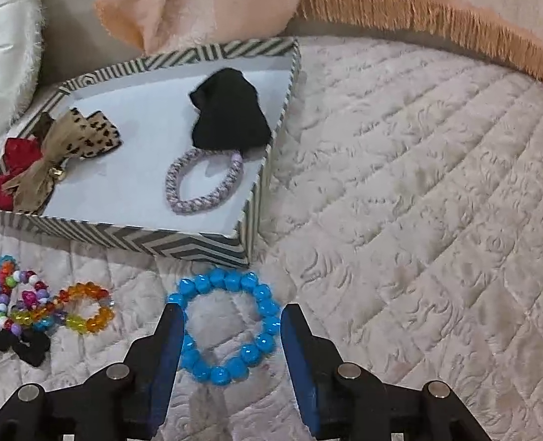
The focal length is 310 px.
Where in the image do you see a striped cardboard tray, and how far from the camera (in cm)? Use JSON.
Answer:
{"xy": [145, 240], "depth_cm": 16.2}

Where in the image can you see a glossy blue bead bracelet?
(224, 323)

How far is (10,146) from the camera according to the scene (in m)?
0.26

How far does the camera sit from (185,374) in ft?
0.45

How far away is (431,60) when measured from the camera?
27.7cm

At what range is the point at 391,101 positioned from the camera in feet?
0.78

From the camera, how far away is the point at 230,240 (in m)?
0.14

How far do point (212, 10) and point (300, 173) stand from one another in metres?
0.29

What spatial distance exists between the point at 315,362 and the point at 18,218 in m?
0.25

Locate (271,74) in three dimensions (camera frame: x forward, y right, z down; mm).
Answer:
(284, 4, -147)

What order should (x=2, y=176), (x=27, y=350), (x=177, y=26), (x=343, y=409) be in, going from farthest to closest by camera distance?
(x=177, y=26) > (x=2, y=176) > (x=27, y=350) > (x=343, y=409)

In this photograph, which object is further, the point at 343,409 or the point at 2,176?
the point at 2,176

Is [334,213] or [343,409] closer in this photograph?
[343,409]

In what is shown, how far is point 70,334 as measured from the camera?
15.5 centimetres

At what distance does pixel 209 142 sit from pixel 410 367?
0.589 ft

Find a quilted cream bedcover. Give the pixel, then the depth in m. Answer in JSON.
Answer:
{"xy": [423, 180], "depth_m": 0.188}

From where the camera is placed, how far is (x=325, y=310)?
0.492ft

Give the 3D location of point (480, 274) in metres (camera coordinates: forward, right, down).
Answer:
(0.144, 0.121, 0.029)

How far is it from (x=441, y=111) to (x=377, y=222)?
0.14 meters

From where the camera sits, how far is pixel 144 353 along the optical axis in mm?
80
